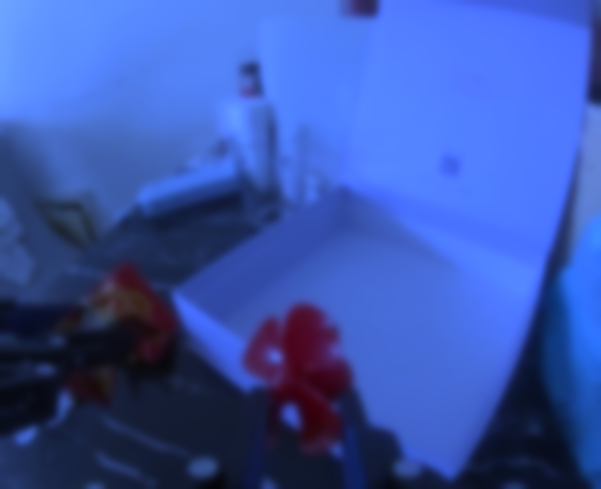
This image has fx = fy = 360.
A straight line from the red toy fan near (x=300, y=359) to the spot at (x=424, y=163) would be 274 mm long.
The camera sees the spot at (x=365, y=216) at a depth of 390 mm.
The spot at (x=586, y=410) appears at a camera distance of 149 mm.
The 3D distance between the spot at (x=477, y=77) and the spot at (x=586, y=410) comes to 289 mm.
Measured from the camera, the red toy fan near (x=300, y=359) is 115 mm away.
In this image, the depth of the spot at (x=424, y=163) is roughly 332 mm.
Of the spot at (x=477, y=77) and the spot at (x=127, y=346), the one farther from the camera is the spot at (x=477, y=77).
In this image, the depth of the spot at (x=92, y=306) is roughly 170 mm.
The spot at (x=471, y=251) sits 321 mm from the camera.
